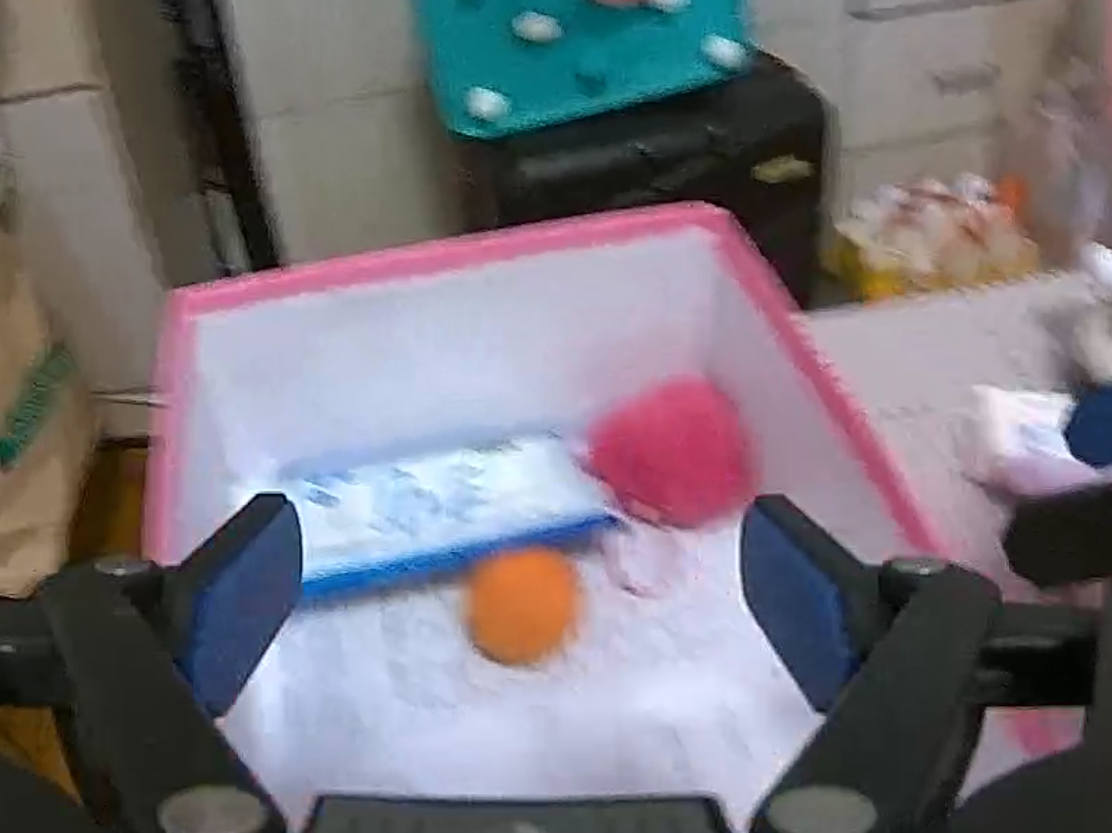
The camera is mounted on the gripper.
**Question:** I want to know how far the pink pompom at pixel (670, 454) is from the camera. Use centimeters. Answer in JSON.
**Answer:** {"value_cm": 39}

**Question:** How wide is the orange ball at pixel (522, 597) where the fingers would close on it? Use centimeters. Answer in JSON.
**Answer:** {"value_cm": 4}

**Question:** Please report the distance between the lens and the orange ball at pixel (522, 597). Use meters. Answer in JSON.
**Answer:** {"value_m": 0.34}

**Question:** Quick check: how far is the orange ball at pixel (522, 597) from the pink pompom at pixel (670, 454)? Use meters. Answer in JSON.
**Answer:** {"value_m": 0.09}

